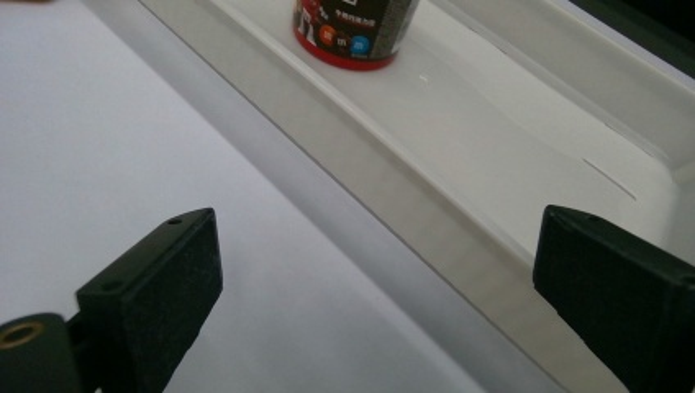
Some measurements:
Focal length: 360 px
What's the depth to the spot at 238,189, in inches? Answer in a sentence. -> In camera coordinates, the spot at 238,189 has a depth of 5.6 in.
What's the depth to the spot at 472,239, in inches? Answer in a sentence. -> In camera coordinates, the spot at 472,239 has a depth of 4.7 in.
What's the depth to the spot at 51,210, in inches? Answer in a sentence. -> In camera coordinates, the spot at 51,210 has a depth of 4.7 in.
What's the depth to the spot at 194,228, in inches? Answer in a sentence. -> In camera coordinates, the spot at 194,228 has a depth of 3.1 in.
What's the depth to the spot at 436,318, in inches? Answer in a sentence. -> In camera coordinates, the spot at 436,318 has a depth of 5.3 in.
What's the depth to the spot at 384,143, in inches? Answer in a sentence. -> In camera coordinates, the spot at 384,143 has a depth of 4.8 in.
